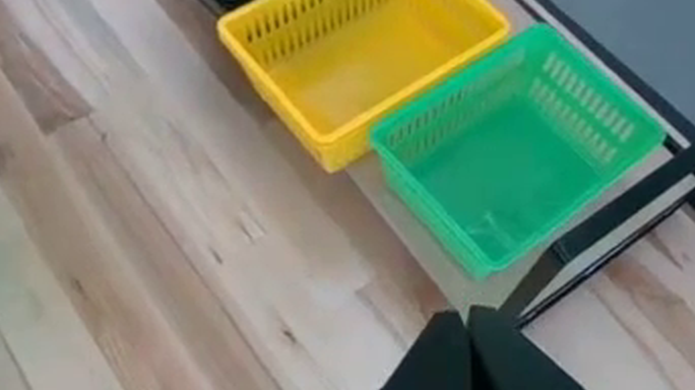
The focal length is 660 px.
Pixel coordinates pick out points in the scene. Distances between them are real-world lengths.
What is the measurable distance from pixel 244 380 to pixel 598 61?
15.72 inches

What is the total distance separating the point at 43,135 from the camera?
50.7 centimetres

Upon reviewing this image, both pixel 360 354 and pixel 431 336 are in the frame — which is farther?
pixel 360 354

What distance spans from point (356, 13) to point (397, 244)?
0.569 feet

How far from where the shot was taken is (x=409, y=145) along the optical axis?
432 mm

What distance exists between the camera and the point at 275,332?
43.6 cm

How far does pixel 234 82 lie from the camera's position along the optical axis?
53.5 centimetres

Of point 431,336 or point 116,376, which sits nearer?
point 431,336

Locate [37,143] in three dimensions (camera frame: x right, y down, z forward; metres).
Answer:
(-0.227, -0.038, 0.503)

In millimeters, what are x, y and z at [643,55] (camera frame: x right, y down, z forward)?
(763, -359, 1664)

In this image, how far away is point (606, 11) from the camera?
1740mm

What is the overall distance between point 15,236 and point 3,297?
4.4 centimetres

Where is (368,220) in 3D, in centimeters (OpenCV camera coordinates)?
(1.6, 1.9, 47.7)

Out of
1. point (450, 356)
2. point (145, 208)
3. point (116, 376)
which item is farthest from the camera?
point (145, 208)

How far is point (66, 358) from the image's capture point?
425mm

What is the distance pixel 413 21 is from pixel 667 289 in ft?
0.88

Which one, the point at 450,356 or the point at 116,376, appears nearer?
the point at 450,356

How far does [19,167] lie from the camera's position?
1.617 ft

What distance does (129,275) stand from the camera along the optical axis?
45.4cm

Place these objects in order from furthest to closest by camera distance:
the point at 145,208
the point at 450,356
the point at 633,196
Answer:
the point at 145,208 > the point at 633,196 > the point at 450,356

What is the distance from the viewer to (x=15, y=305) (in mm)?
442

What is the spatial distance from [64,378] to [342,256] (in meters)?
0.19

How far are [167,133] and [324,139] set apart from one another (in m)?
0.17
